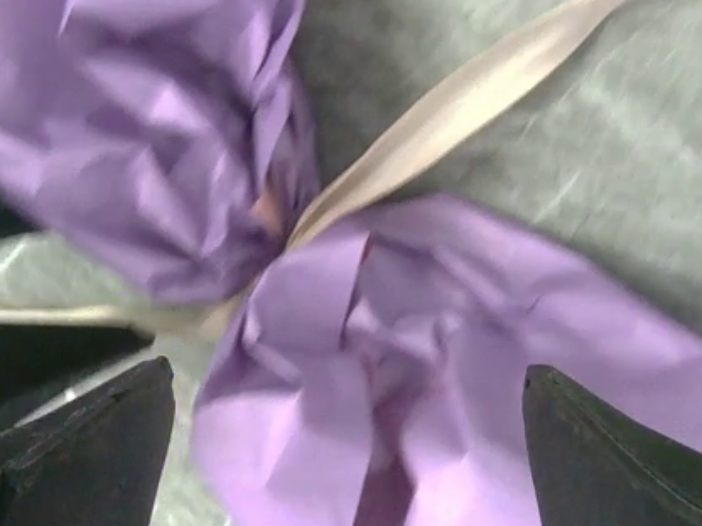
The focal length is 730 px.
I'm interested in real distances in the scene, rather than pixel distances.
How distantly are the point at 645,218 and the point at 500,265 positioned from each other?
4.6 centimetres

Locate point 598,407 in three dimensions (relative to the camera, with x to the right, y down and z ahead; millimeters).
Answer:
(39, 23, 113)

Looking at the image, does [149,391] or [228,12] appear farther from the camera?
[228,12]

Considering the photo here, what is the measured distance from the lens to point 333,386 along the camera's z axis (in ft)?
0.710

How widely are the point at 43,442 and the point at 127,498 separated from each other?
28 millimetres

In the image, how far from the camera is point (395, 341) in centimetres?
22.2

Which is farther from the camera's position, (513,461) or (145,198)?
(145,198)

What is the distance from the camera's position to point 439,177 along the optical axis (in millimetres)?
245

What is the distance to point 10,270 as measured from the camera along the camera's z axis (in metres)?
0.400

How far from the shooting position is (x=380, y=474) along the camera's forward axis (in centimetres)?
22.0

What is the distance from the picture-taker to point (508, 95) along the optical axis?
0.719 ft

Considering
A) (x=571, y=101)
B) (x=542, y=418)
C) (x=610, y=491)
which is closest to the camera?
(x=610, y=491)

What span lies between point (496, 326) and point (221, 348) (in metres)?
0.086

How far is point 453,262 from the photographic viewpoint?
23.2 cm

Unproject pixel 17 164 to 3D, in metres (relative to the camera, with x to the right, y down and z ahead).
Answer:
(-0.098, -0.029, 0.218)

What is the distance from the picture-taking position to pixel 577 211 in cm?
22.5

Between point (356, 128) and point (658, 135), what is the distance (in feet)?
0.325

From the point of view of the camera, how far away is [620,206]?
0.714 ft

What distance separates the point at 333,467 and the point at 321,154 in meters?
0.113

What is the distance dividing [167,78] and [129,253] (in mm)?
56

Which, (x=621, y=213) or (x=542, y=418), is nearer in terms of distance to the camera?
(x=542, y=418)

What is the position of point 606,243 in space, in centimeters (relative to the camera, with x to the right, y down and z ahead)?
(7.9, -0.6, 22.4)

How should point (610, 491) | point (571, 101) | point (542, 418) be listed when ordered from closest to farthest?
point (610, 491), point (542, 418), point (571, 101)
